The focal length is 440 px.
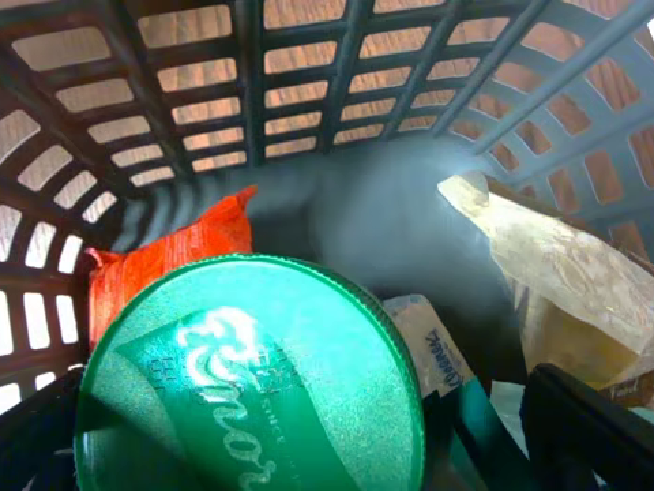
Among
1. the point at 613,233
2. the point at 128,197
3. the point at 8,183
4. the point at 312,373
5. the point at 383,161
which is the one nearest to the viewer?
the point at 312,373

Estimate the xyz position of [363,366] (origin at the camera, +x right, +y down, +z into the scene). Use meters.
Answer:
(0.006, 0.021, 0.077)

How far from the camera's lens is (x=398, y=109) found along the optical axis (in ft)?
0.69

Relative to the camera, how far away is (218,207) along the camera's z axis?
19.7cm

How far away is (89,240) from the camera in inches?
8.09

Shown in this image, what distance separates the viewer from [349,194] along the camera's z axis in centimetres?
22.9

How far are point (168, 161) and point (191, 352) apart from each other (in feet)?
0.46

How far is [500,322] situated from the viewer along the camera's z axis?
0.749 feet

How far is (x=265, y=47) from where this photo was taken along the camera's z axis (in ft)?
0.47

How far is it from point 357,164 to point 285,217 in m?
0.05

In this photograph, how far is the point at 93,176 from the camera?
0.19 meters

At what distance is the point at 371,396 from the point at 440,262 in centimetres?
16.5

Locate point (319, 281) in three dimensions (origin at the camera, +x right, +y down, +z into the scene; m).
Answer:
(-0.001, 0.006, 0.078)

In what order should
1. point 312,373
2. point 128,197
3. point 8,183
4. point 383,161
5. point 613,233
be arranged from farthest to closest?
point 383,161, point 128,197, point 613,233, point 8,183, point 312,373

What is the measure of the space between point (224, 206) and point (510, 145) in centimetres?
14.6

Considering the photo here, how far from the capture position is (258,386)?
0.08 metres

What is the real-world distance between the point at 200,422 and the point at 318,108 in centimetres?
14.5

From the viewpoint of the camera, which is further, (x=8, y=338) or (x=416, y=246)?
(x=416, y=246)

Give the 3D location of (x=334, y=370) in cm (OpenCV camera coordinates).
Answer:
(0.1, 2.2, 7.7)

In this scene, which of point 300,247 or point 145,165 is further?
point 300,247

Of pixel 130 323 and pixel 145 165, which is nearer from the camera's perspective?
pixel 130 323

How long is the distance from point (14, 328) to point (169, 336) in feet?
0.36

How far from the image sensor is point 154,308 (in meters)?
0.08
